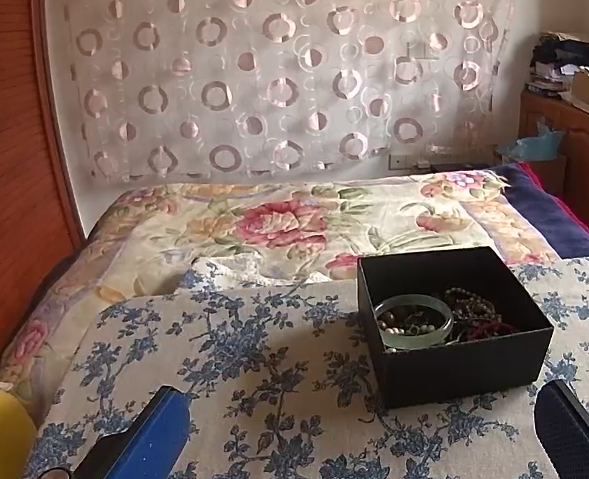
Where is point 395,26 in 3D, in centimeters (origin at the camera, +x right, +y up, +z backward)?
(45.9, 105.9, -190.0)

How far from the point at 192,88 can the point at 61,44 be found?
0.780m

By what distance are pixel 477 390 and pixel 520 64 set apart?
7.435 feet

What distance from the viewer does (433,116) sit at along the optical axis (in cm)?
209.2

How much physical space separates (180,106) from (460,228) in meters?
1.521

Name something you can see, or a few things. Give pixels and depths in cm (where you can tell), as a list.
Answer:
- pale green bangle [414, 322]
- rose-print quilt [308, 224]: 124.0 cm
- open black box [455, 343]

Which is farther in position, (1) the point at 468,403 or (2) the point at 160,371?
(2) the point at 160,371

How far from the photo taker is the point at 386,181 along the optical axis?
1.453 metres

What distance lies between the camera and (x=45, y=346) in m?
0.715

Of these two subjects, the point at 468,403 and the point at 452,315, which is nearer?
the point at 468,403

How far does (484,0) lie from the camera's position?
1.809 meters

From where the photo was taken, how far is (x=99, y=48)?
187.6cm

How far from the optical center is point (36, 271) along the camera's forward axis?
3.380 ft

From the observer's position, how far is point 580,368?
29.1cm

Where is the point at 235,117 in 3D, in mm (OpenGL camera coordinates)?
(-305, 606, -2087)

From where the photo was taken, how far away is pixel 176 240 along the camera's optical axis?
120.6cm

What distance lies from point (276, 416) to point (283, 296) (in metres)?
0.154

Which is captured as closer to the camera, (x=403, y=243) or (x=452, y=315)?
(x=452, y=315)
